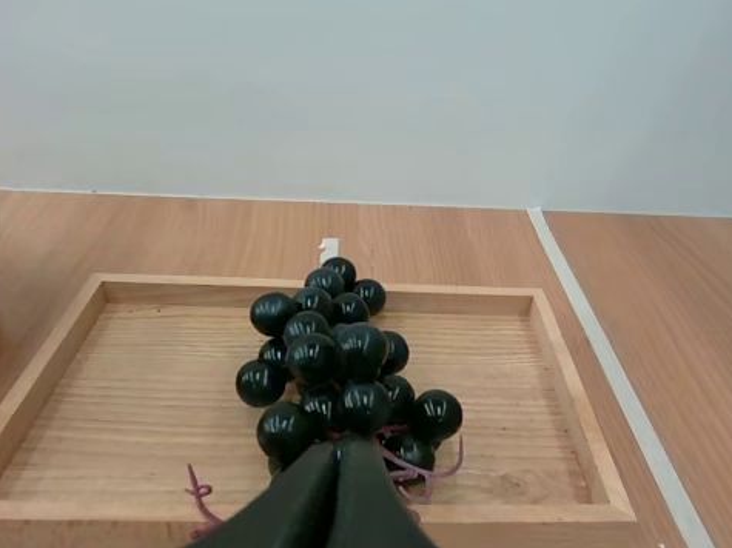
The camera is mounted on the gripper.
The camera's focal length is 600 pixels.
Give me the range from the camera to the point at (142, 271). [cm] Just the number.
39.8
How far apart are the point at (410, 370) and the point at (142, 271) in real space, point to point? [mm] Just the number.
196
